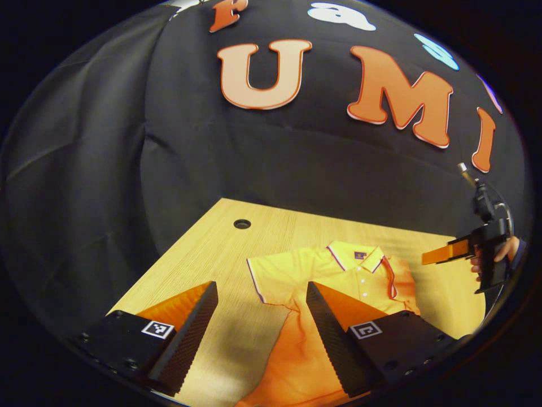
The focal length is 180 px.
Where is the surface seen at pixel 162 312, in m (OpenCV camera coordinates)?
(-0.069, 0.080, 0.081)

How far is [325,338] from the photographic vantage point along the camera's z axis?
0.085 m

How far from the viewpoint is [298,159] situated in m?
0.580

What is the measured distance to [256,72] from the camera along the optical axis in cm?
43.7

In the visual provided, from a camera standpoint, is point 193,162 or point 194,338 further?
point 193,162

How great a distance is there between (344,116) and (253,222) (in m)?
0.493

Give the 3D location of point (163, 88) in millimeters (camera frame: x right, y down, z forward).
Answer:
(-399, -504, 460)

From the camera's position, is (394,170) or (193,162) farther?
(193,162)

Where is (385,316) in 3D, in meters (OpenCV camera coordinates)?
(0.069, 0.074, 0.069)

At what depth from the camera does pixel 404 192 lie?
540 millimetres

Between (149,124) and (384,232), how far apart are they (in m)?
1.029

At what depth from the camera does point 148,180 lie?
605 millimetres

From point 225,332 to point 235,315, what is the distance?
1.92 inches

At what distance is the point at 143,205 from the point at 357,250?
82.4 centimetres

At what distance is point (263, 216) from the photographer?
0.650 meters

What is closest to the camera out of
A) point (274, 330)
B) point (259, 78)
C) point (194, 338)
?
point (194, 338)

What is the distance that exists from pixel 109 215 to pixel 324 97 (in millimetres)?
859

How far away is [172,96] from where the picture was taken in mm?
489

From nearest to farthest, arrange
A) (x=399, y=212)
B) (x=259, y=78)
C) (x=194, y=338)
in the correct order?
(x=194, y=338) → (x=259, y=78) → (x=399, y=212)

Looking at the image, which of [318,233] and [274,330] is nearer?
[274,330]

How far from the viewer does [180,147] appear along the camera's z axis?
599mm

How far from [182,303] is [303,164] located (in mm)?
564

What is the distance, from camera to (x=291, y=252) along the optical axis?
1.589 feet
